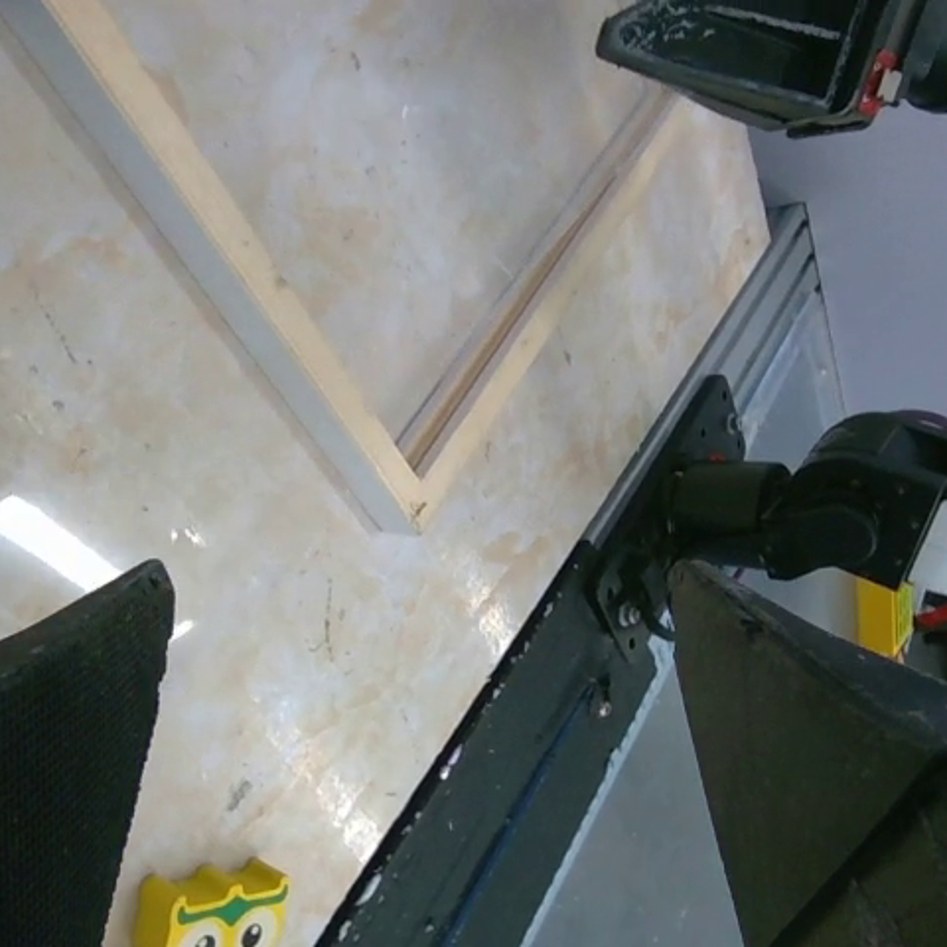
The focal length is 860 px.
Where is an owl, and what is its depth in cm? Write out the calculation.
Pixel: (219, 908)
Edge pixels: (139, 902), (285, 902)
Span in pixels = 285 - 139 = 146 px
Real span ≈ 4.9 cm
Depth = focal length × real span / span in pixels = 860 × 4.9 / 146 = 28.9 cm
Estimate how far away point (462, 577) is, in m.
0.385
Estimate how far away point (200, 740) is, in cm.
28.5
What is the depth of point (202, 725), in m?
0.285
